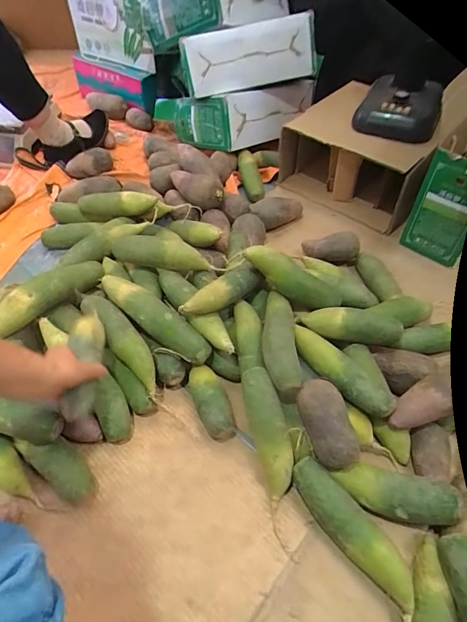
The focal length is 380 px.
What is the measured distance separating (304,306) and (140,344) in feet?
0.982

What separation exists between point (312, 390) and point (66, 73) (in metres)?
1.675

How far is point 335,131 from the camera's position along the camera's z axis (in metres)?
0.964

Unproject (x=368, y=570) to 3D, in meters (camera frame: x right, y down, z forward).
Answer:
(0.180, 0.346, 0.507)

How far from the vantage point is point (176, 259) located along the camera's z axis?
726 millimetres

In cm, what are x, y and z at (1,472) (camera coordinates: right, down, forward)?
(-34.2, 23.9, 56.2)

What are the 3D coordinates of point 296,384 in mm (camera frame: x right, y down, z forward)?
(98, 113, 590)

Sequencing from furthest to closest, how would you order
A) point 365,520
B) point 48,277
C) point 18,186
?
1. point 18,186
2. point 48,277
3. point 365,520

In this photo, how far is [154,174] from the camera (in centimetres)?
108.3

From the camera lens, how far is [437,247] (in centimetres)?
89.9

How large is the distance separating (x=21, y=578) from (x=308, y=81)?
1.320 metres

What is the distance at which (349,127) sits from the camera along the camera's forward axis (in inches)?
38.02

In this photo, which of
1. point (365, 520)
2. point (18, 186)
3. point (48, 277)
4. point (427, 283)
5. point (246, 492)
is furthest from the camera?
point (18, 186)

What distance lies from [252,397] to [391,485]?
23.3 centimetres

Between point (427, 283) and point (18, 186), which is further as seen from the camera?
point (18, 186)

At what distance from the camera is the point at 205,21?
3.268 feet

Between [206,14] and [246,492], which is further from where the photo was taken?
[206,14]

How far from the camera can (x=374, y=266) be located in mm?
846

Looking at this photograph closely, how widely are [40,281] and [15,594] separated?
0.525 meters

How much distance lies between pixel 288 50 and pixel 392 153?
0.384 meters

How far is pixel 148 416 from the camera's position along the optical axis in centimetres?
66.5

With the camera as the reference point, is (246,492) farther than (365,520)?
Yes

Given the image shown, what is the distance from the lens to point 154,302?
0.668 metres
